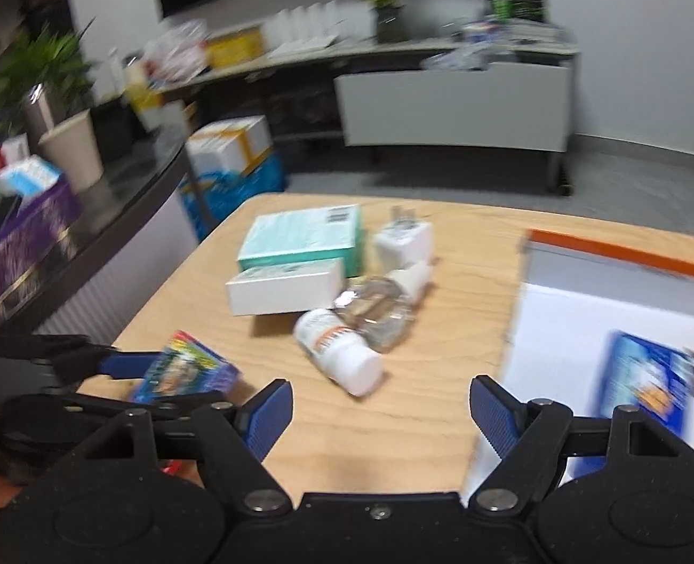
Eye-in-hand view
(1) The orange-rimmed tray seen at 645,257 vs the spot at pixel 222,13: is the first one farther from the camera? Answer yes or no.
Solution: no
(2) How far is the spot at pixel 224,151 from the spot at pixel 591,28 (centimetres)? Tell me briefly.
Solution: Somewhere around 127cm.
